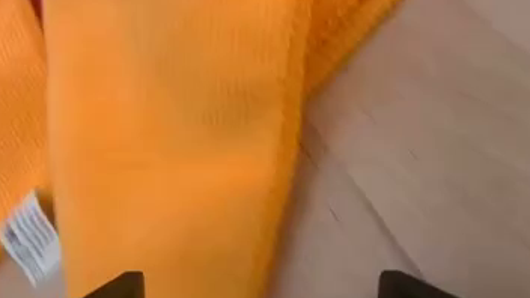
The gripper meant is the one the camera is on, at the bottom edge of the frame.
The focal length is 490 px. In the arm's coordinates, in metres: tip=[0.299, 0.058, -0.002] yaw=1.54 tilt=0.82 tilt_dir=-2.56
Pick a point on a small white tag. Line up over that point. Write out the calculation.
Small white tag: pixel (27, 232)
Going straight down, the gripper lands at: (295, 294)
Offset right in the picture ≈ -0.102 m
Offset up in the picture ≈ 0.027 m
Picture right, in the arm's axes = (cos(yaw), sin(yaw)) = (cos(1.54), sin(1.54)) = (0.031, 1.000)
Picture up, in the arm's axes = (-sin(yaw), cos(yaw)) = (-1.000, 0.031)
Move = offset right · picture right + offset up · picture up = -0.102 · (0.031, 1.000) + 0.027 · (-1.000, 0.031) = (-0.030, -0.101) m
Goal = tip + move = (0.299, 0.058) + (-0.030, -0.101) = (0.269, -0.043) m
Distance to move = √((-0.030)² + (-0.101)²) = 0.105 m
Lined up already (within 0.02 m)? 0.105 ≥ 0.02, so no
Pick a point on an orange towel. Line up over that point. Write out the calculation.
Orange towel: pixel (194, 20)
Going straight down, the gripper lands at: (295, 294)
Offset right in the picture ≈ -0.015 m
Offset up in the picture ≈ 0.070 m
Picture right, in the arm's axes = (cos(yaw), sin(yaw)) = (cos(1.54), sin(1.54)) = (0.031, 1.000)
Picture up, in the arm's axes = (-sin(yaw), cos(yaw)) = (-1.000, 0.031)
Move = offset right · picture right + offset up · picture up = -0.015 · (0.031, 1.000) + 0.070 · (-1.000, 0.031) = (-0.070, -0.013) m
Goal = tip + move = (0.299, 0.058) + (-0.070, -0.013) = (0.229, 0.045) m
Distance to move = √((-0.070)² + (-0.013)²) = 0.071 m
Lined up already (within 0.02 m)? 0.071 ≥ 0.02, so no
